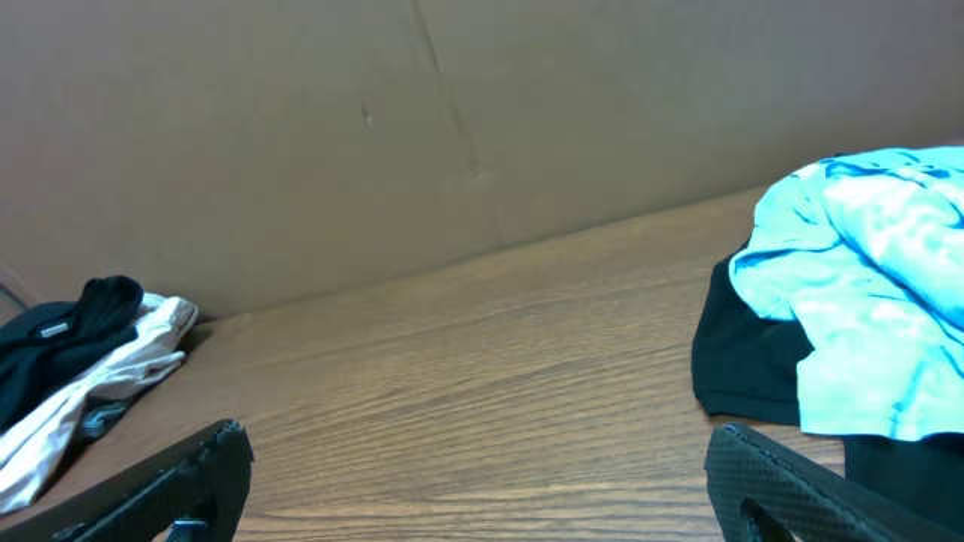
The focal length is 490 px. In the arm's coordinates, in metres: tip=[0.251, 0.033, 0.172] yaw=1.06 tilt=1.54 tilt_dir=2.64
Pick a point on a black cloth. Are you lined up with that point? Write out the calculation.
Black cloth: pixel (755, 369)
Spot straight below the gripper: below the image
Error right in the image ≈ 0.127 m
Error up in the image ≈ 0.185 m
Image right, in the arm's axes = (cos(yaw), sin(yaw)) = (cos(1.06), sin(1.06)) = (0.489, 0.872)
Image up, in the arm's axes = (-sin(yaw), cos(yaw)) = (-0.872, 0.489)
Move = error right · image right + error up · image up = 0.127 · (0.489, 0.872) + 0.185 · (-0.872, 0.489) = (-0.099, 0.201) m
Goal = tip + move = (0.251, 0.033) + (-0.099, 0.201) = (0.152, 0.234) m
Length of the move = √((-0.099)² + 0.201²) = 0.224 m
Lined up (within 0.02 m)? 0.224 ≥ 0.02, so no
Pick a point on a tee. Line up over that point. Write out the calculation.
Tee: pixel (872, 286)
Spot straight below the gripper: below the image
Error right in the image ≈ 0.226 m
Error up in the image ≈ 0.225 m
Image right, in the arm's axes = (cos(yaw), sin(yaw)) = (cos(1.06), sin(1.06)) = (0.489, 0.872)
Image up, in the arm's axes = (-sin(yaw), cos(yaw)) = (-0.872, 0.489)
Move = error right · image right + error up · image up = 0.226 · (0.489, 0.872) + 0.225 · (-0.872, 0.489) = (-0.086, 0.307) m
Goal = tip + move = (0.251, 0.033) + (-0.086, 0.307) = (0.165, 0.340) m
Length of the move = √((-0.086)² + 0.307²) = 0.319 m
Lined up before the move (within 0.02 m)? 0.319 ≥ 0.02, so no
